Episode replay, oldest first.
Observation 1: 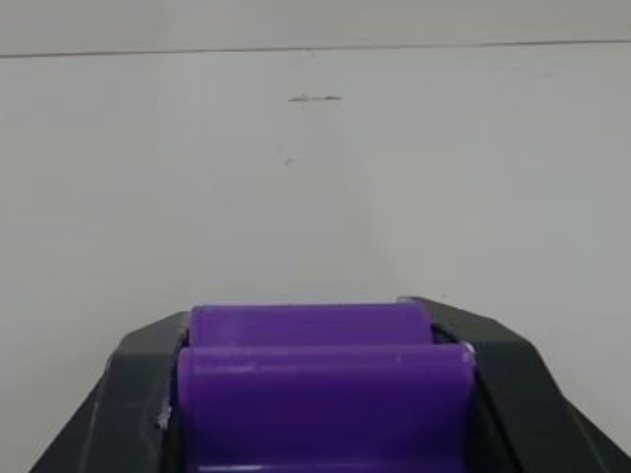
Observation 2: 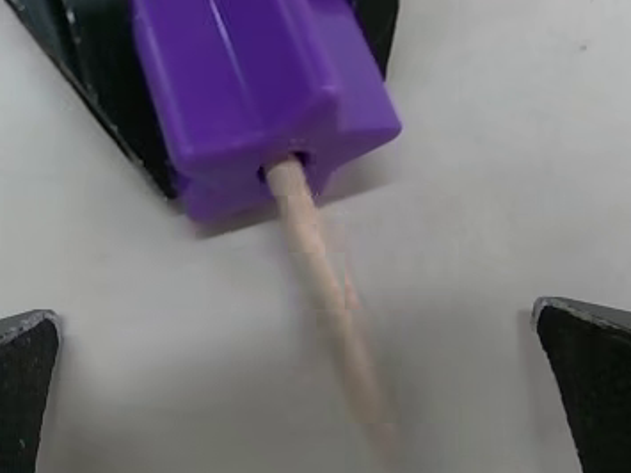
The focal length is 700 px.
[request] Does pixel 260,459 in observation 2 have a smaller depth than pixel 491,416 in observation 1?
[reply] No.
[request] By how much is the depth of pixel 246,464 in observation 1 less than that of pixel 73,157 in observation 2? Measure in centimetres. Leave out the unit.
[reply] 3.5
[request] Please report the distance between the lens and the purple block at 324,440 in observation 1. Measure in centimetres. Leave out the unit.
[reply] 7.2
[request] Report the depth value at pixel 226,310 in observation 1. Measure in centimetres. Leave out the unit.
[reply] 8.5
